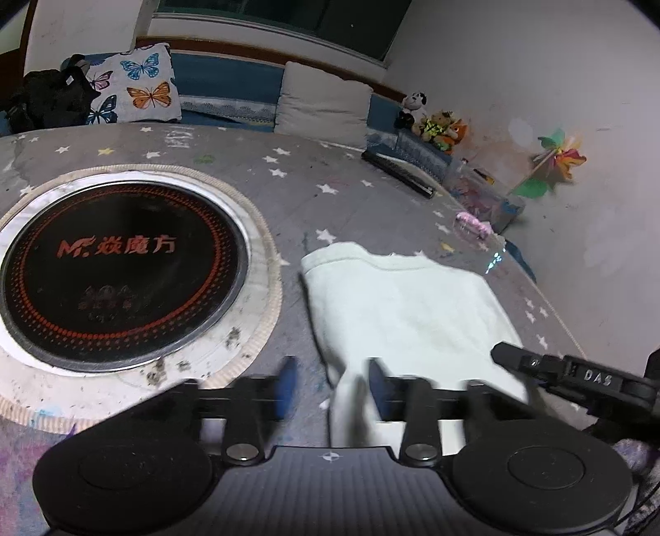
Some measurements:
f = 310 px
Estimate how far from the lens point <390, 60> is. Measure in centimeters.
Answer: ~219.4 centimeters.
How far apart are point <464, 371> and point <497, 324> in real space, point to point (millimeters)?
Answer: ~73 millimeters.
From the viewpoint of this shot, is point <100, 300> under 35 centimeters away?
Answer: Yes.
